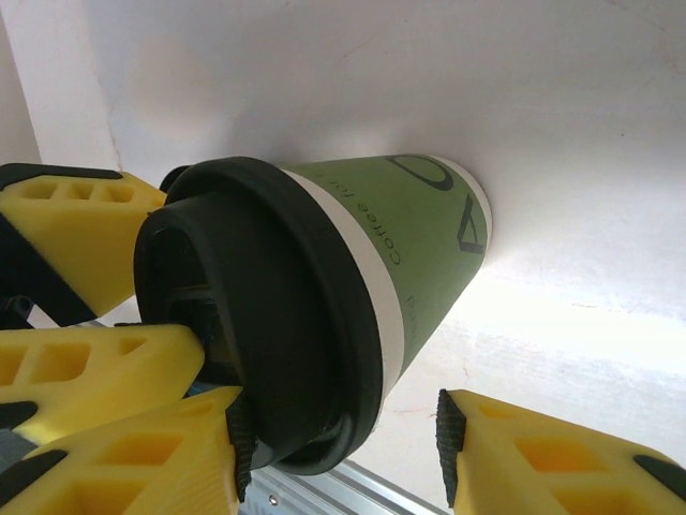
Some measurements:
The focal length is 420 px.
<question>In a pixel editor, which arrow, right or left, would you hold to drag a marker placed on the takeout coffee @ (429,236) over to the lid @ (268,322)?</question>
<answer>left</answer>
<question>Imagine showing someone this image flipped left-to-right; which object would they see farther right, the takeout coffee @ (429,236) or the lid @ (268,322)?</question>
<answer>the lid</answer>
